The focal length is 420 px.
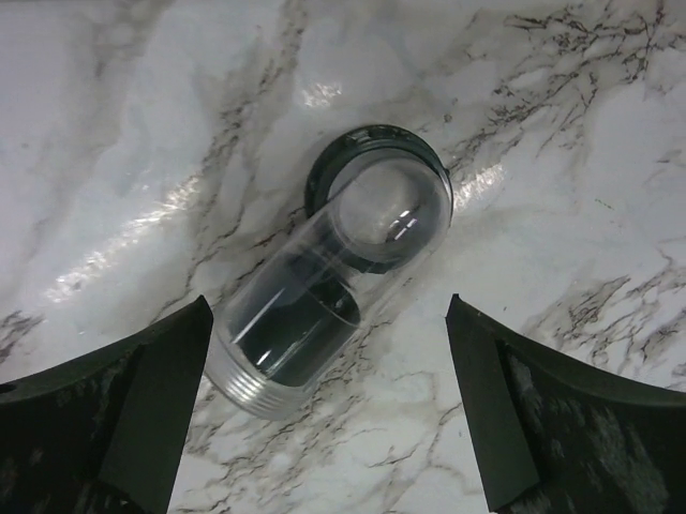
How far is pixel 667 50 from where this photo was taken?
20.2 cm

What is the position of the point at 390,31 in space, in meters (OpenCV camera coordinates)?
(0.020, -0.100, 0.183)

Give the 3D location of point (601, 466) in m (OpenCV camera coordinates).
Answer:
(0.038, 0.031, 0.062)

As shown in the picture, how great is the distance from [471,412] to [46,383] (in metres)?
0.108

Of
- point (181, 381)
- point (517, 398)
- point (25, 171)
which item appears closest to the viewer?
point (517, 398)

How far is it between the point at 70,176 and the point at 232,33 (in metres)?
0.093

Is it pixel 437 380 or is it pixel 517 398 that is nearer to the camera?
pixel 517 398

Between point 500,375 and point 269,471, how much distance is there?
0.186 meters

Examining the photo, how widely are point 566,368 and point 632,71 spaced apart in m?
0.188

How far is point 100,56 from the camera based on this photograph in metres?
0.170

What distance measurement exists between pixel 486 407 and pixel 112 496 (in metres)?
0.091

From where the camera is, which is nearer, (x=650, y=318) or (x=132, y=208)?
(x=132, y=208)

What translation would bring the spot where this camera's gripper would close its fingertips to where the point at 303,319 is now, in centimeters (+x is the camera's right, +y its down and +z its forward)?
(-0.9, 0.2, 0.5)

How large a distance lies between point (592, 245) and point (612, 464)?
196 mm

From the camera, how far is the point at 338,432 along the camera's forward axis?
23.9cm

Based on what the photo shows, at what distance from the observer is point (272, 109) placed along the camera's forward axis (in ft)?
0.607

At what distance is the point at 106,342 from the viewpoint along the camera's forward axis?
20.5cm

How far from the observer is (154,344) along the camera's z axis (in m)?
0.106

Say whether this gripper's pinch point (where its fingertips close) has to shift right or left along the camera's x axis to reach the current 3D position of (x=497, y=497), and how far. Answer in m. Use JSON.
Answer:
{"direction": "right", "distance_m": 0.044}

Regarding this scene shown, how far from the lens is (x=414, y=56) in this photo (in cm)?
18.7

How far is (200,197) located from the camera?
0.192 meters

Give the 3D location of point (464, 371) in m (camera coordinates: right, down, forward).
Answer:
(0.037, 0.035, 0.132)

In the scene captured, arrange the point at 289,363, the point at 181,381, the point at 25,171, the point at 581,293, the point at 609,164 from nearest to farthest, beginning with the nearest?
the point at 181,381
the point at 289,363
the point at 25,171
the point at 609,164
the point at 581,293

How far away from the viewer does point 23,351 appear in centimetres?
20.0

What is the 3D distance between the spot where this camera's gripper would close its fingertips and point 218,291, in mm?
80

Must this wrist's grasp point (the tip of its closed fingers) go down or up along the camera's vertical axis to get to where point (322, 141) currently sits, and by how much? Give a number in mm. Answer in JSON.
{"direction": "up", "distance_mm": 73}

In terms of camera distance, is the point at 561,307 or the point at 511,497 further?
the point at 561,307
